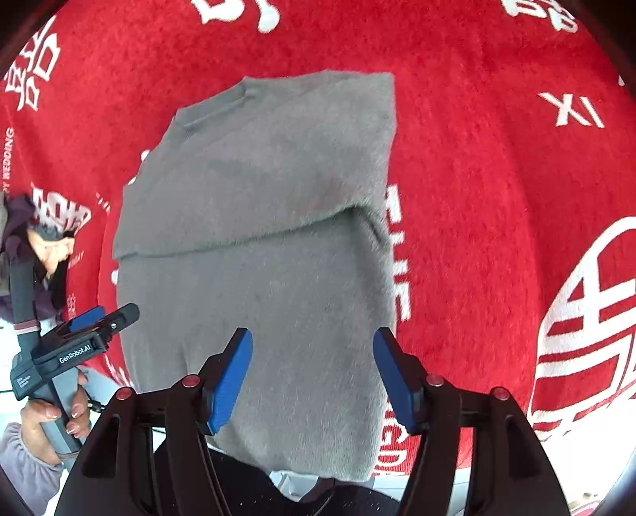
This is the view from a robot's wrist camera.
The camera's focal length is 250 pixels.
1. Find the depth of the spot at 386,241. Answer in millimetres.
149 mm
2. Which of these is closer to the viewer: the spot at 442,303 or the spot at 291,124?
The spot at 442,303
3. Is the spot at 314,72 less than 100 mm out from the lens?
No
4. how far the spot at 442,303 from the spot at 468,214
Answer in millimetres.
67 mm
